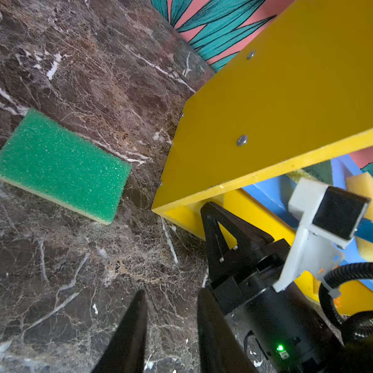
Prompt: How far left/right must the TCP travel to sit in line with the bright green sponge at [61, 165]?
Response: left 4.1 inches

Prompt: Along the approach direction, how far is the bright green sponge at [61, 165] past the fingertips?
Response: 5.1 inches

